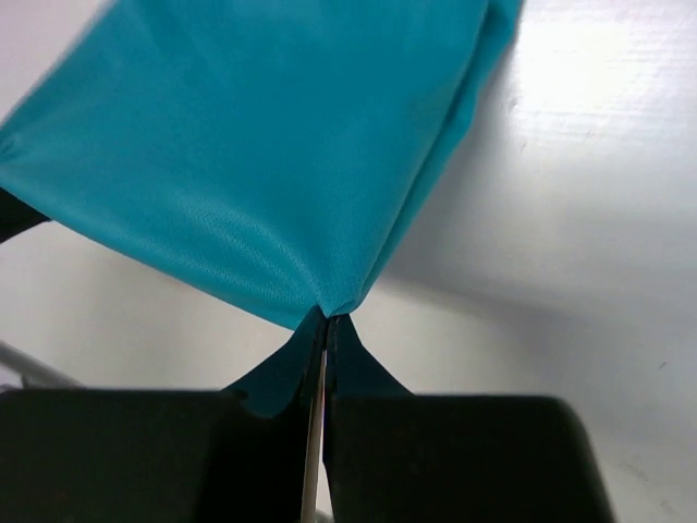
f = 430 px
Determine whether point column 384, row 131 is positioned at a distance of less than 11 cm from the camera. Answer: no
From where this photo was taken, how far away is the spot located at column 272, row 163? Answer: 19.4 cm
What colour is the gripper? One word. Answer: Black
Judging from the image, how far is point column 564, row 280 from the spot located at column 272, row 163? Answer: 16.5 cm
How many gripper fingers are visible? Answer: Two gripper fingers are visible.
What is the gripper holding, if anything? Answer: It is pinching the corner of a piece of teal fabric.
